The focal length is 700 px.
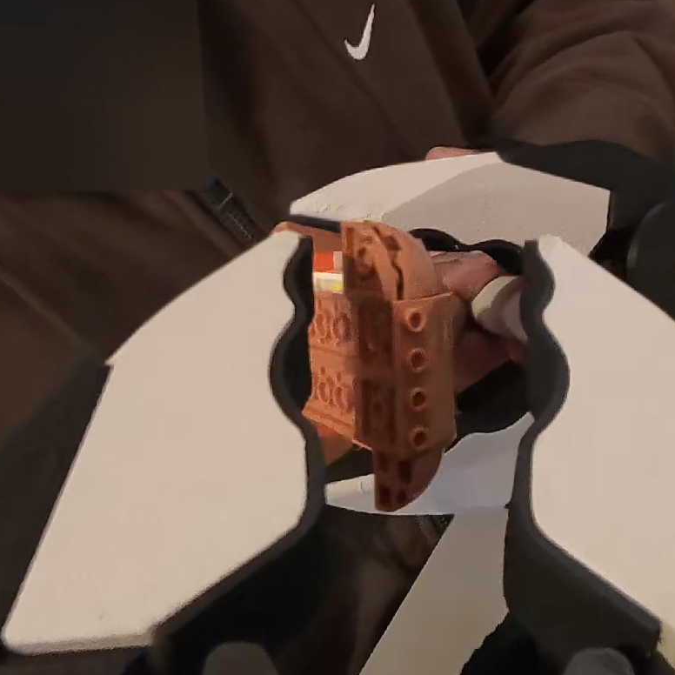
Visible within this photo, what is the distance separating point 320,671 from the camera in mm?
316

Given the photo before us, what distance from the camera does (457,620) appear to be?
28.9 cm

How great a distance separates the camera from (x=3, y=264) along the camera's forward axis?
0.251 metres

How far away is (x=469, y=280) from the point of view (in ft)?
0.794

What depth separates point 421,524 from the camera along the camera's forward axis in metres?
0.324

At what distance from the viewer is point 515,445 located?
0.190 metres

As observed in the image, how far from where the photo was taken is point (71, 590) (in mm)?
71

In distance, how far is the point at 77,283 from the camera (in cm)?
26.2

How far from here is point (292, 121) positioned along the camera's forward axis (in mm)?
290
